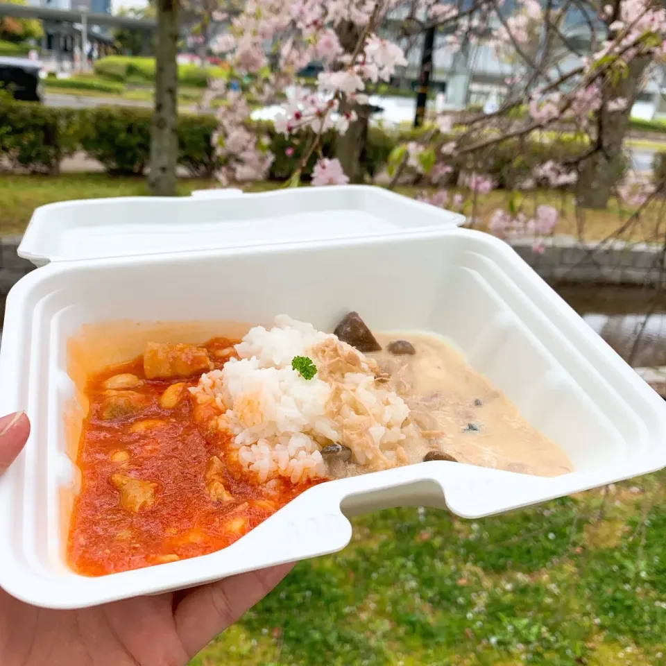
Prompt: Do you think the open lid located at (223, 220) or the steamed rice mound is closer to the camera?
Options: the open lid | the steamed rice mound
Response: the steamed rice mound

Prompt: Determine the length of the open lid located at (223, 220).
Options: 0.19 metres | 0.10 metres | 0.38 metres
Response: 0.19 metres

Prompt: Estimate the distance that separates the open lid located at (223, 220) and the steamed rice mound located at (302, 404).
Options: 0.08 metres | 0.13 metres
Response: 0.13 metres

